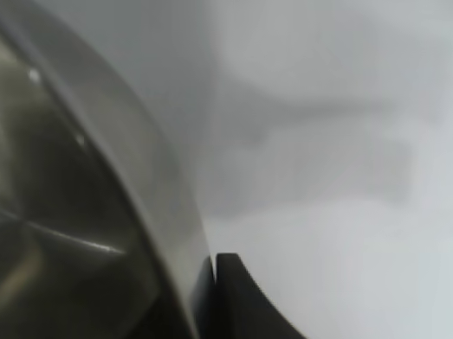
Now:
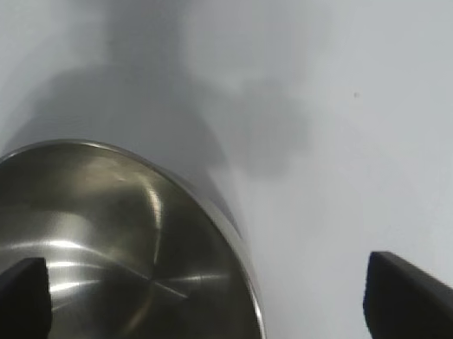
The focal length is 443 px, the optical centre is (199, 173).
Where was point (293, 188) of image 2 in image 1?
[346, 74]
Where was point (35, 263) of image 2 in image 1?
on the gripper
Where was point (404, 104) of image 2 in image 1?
out of view
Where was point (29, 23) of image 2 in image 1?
out of view
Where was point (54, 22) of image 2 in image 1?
out of view
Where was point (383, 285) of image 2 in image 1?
on the gripper
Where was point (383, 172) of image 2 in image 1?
out of view
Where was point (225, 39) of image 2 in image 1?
out of view
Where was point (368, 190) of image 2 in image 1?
out of view
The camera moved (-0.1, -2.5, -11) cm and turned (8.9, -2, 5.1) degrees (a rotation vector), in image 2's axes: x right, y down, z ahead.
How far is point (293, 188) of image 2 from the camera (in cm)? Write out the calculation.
In image 1: (346, 74)
Lens distortion: small
With the camera's turn undone = (346, 74) rotated by (-8.9, 2, -5.1) degrees = (353, 130)
Parallax in x = 353 - 293 = 60 px
Pixels from centre = 353 - 199 = 154 px
Depth = (focal length * move right - pixels from centre * move ahead) / parallax = (443 * (-0.1) - 154 * (-11)) / 60 = (-44.3 - (-1694)) / 60 = 1649.7 / 60 = 27.5 cm
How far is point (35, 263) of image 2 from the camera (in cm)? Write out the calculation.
In image 1: it moves with the camera, so can't triangulate
Depth ≈ 11.3 cm
